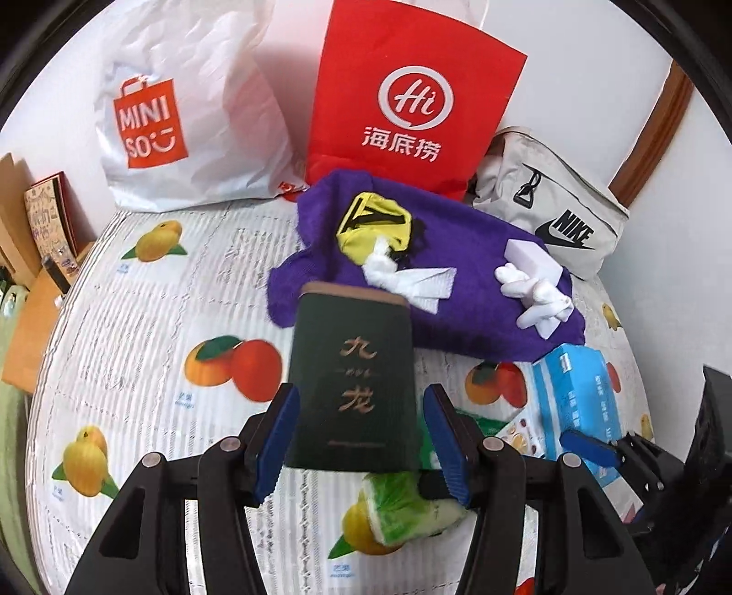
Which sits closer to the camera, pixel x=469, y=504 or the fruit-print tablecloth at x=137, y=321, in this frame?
pixel x=469, y=504
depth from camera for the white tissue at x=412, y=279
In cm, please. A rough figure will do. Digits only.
26
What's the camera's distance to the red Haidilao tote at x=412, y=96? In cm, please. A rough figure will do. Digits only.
24
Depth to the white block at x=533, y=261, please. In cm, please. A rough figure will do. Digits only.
30
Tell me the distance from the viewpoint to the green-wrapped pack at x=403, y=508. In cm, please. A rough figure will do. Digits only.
16
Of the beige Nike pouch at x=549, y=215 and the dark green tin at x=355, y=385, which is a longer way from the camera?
beige Nike pouch
